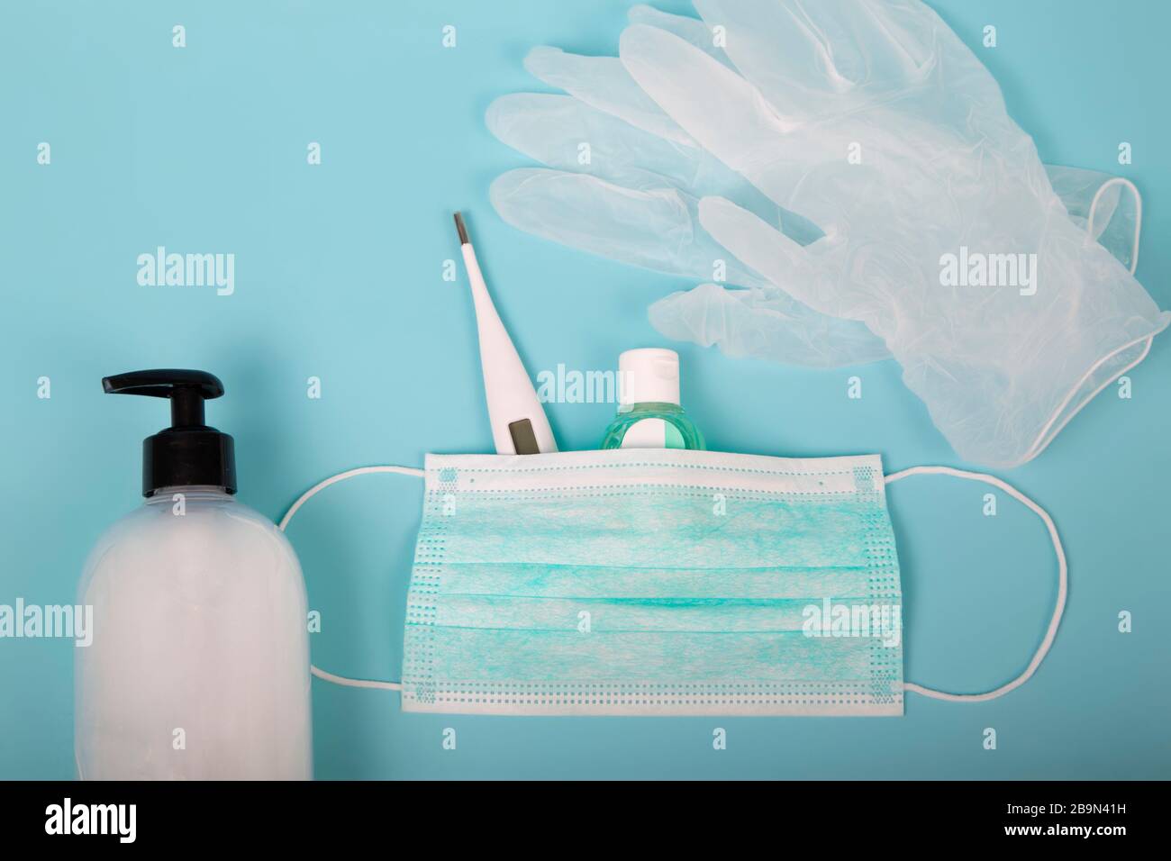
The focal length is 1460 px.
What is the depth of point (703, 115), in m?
0.533
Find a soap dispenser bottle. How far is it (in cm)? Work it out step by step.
Position in the image: (191, 620)
Edges: (180, 370), (198, 778)
Apparent size = √((198 − 180)² + (778 − 370)²) = 408 px
Actual size ≈ 13.3 cm
Depth = focal length × actual size / apparent size = 1460 × 13.3 / 408 = 47.6 cm
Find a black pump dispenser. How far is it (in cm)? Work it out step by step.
Position in the image: (184, 432)
Edges: (151, 370), (229, 492)
Apparent size = √((229 − 151)² + (492 − 370)²) = 145 px
Actual size ≈ 4.8 cm
Depth = focal length × actual size / apparent size = 1460 × 4.8 / 145 = 48.3 cm
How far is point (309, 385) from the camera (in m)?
0.550
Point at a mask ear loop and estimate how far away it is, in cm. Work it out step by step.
Position in the image: (1060, 584)
Edges: (990, 475), (1011, 689)
Apparent size = √((1011 − 990)² + (689 − 475)²) = 215 px
Actual size ≈ 7.9 cm
Depth = focal length × actual size / apparent size = 1460 × 7.9 / 215 = 53.6 cm
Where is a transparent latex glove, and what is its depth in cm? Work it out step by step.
Position in the image: (664, 203)
Edges: (491, 128), (1132, 254)
Apparent size = √((1132 − 491)² + (254 − 128)²) = 653 px
Actual size ≈ 24.7 cm
Depth = focal length × actual size / apparent size = 1460 × 24.7 / 653 = 55.2 cm
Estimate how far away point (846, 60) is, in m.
0.534
